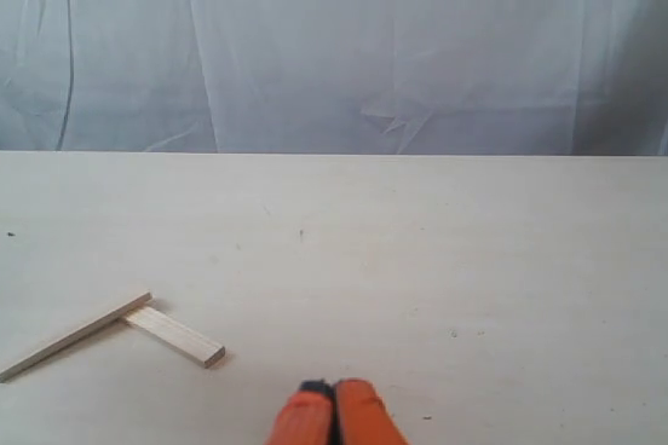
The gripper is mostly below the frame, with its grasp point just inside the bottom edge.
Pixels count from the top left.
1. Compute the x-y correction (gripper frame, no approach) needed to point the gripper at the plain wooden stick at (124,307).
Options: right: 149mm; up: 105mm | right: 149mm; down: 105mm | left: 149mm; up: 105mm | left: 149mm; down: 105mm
left: 149mm; down: 105mm
